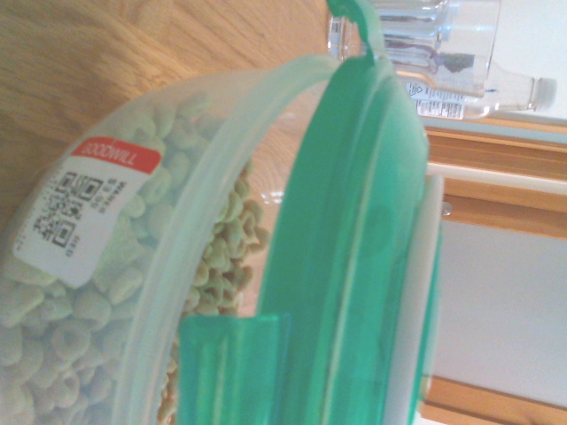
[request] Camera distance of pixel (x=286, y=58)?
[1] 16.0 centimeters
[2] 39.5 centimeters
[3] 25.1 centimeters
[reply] 2
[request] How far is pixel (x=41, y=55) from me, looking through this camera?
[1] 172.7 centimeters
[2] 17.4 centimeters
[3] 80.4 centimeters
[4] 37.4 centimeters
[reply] 2
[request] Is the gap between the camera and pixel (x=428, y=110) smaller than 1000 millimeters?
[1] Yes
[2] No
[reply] 1
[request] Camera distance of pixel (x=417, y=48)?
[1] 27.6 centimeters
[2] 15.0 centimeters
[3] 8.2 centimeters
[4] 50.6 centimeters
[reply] 4
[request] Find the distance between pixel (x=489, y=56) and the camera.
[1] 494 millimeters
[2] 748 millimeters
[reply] 1
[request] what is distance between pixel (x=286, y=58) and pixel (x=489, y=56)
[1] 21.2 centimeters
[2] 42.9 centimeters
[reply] 1
